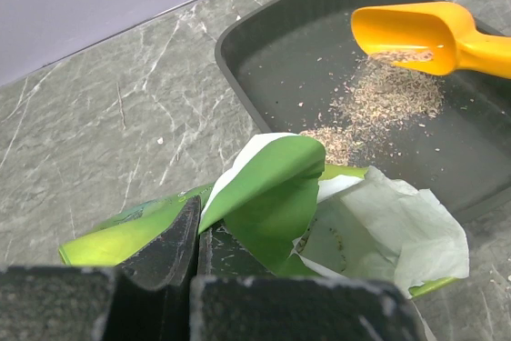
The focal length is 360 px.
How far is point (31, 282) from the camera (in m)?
0.034
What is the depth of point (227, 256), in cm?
8.8
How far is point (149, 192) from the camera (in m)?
0.443
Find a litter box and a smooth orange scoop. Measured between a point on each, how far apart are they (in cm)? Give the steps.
Litter box: at (457, 157), depth: about 36.4 cm
Smooth orange scoop: at (441, 28), depth: about 29.2 cm
Difference across the image: about 12.3 cm
Depth difference = 36.4 - 29.2 = 7.2 cm
Straight-line distance = sqrt(difference across the image^2 + depth difference^2) = sqrt(12.3^2 + 7.2^2) = 14.3 cm
